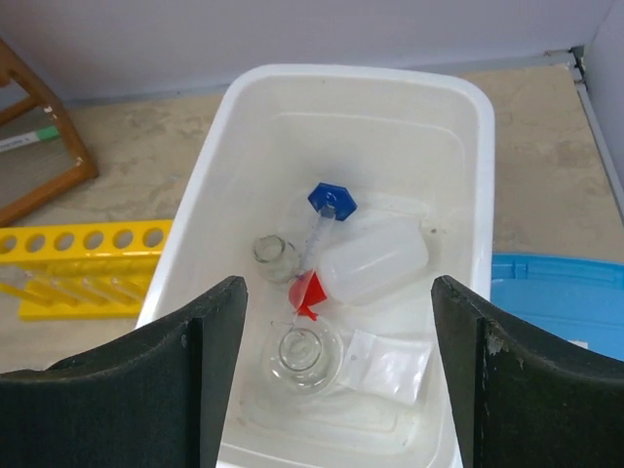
**Question:** To tow the white bin at (468, 195) further from the centre of the photo, which side of it should the rope be tied to, left or right?
a) left
b) right
**Answer:** b) right

**Question:** Someone sharing the camera's viewpoint is told to glance toward the white bin at (468, 195). With 12 o'clock straight ahead, should they glance nearer 3 o'clock or 9 o'clock?
a) 9 o'clock
b) 3 o'clock
**Answer:** b) 3 o'clock

